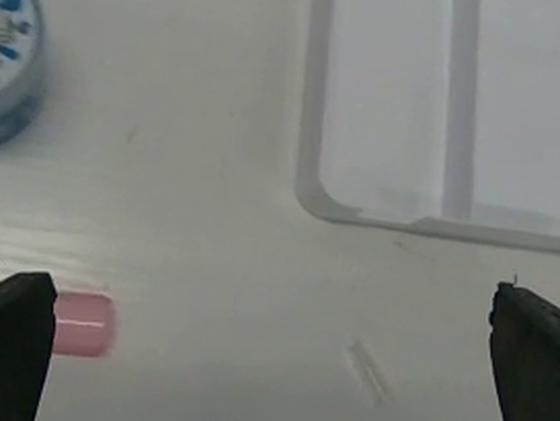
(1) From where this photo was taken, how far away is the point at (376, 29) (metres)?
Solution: I'd say 0.417 metres.
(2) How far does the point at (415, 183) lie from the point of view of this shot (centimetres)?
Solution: I'd say 41.0 centimetres.
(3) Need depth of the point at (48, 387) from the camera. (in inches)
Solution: Depth: 13.7 inches.
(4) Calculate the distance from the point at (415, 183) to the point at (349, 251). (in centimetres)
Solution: Looks like 5.0 centimetres.
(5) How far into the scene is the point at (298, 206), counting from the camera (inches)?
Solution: The point at (298, 206) sits about 15.5 inches away.
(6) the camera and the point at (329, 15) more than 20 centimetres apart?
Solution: Yes
